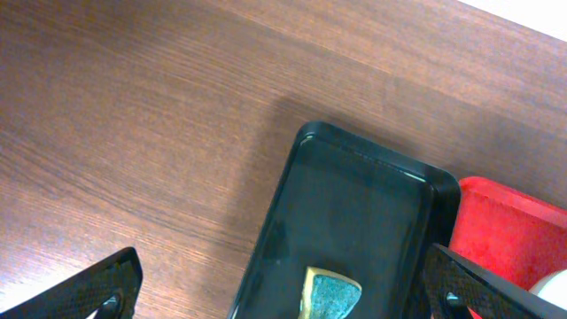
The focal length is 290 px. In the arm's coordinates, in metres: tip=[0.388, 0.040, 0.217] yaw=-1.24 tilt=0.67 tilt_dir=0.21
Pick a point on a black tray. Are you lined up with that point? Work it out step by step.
Black tray: at (365, 203)
Going straight down, the gripper lands at: (263, 235)
Error right in the image ≈ 0.117 m
Error up in the image ≈ 0.036 m
Image right, in the arm's axes = (cos(yaw), sin(yaw)) = (cos(-1.24), sin(-1.24)) = (0.325, -0.946)
Image up, in the arm's axes = (-sin(yaw), cos(yaw)) = (0.946, 0.325)
Move = error right · image right + error up · image up = 0.117 · (0.325, -0.946) + 0.036 · (0.946, 0.325) = (0.072, -0.099) m
New position = tip + move = (0.388, 0.040) + (0.072, -0.099) = (0.460, -0.059) m
Length of the move = √(0.072² + (-0.099)²) = 0.122 m
Lined up (within 0.02 m)? 0.122 ≥ 0.02, so no
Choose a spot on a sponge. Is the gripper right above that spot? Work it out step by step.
Sponge: at (331, 291)
Going straight down, the gripper lands at: (263, 235)
Error right in the image ≈ 0.069 m
Error up in the image ≈ -0.052 m
Image right, in the arm's axes = (cos(yaw), sin(yaw)) = (cos(-1.24), sin(-1.24)) = (0.325, -0.946)
Image up, in the arm's axes = (-sin(yaw), cos(yaw)) = (0.946, 0.325)
Move = error right · image right + error up · image up = 0.069 · (0.325, -0.946) + (-0.052) · (0.946, 0.325) = (-0.027, -0.082) m
New position = tip + move = (0.388, 0.040) + (-0.027, -0.082) = (0.361, -0.042) m
Length of the move = √((-0.027)² + (-0.082)²) = 0.086 m
Lined up (within 0.02 m)? 0.086 ≥ 0.02, so no
